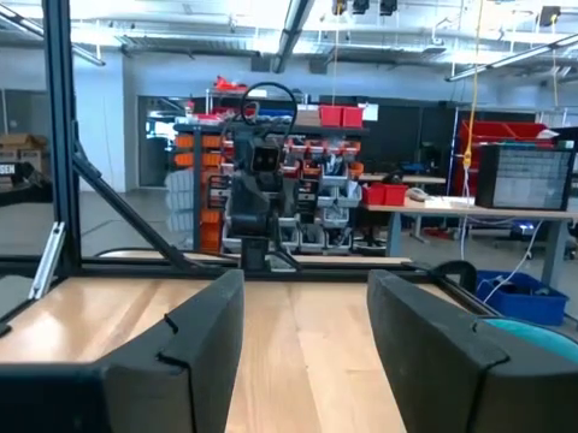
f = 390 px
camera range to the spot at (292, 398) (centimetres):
41
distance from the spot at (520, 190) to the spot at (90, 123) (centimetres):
491
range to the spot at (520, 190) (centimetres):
237
